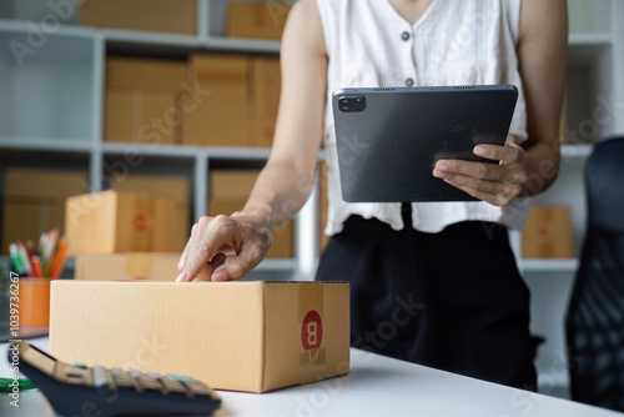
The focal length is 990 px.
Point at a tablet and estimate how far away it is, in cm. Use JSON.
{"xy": [414, 137], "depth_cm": 134.6}
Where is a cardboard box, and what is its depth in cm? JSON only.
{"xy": [205, 328], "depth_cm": 109.5}
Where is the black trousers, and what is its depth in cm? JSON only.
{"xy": [437, 296], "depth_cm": 149.2}
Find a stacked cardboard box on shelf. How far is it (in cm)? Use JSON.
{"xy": [144, 100], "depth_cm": 289.9}
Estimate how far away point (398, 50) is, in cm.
158.5
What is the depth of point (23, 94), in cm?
303.6
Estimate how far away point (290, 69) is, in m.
1.644
